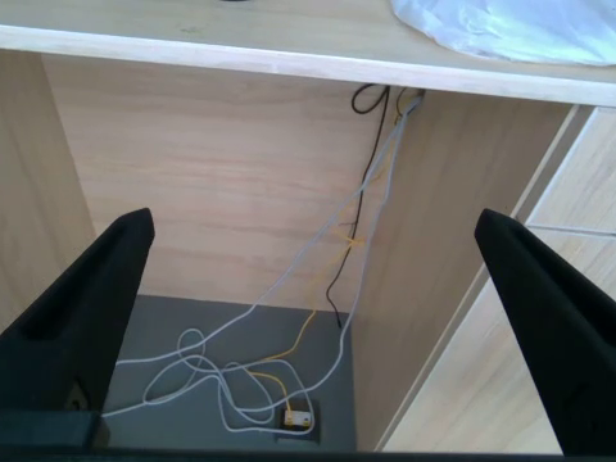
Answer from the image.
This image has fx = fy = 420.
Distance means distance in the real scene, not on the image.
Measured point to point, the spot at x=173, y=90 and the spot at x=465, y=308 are 694 mm apart.
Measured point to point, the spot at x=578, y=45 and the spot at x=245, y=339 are 1100 mm apart.
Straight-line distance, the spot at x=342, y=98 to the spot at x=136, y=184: 538 mm.
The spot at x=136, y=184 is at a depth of 1032 mm.
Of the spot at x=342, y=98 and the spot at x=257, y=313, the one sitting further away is the spot at x=257, y=313.
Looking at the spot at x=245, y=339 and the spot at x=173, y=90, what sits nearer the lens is the spot at x=173, y=90.
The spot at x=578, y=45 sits 337 mm from the camera.
